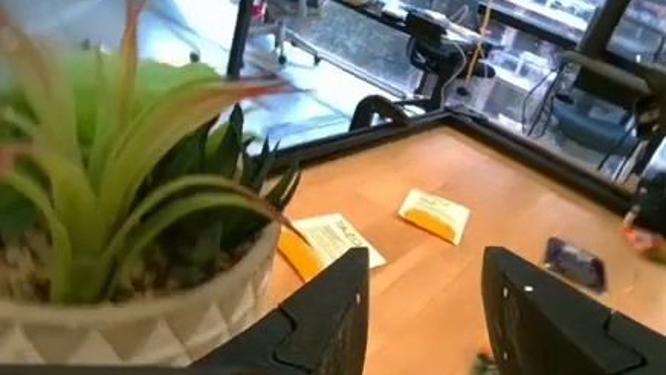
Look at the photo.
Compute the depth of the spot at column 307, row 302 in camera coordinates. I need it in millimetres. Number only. 76
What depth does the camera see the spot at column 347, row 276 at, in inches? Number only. 3
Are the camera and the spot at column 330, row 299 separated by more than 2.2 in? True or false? True.
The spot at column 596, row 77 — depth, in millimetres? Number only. 1028
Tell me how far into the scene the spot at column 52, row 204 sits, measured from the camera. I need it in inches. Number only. 6
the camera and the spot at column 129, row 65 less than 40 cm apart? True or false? True.
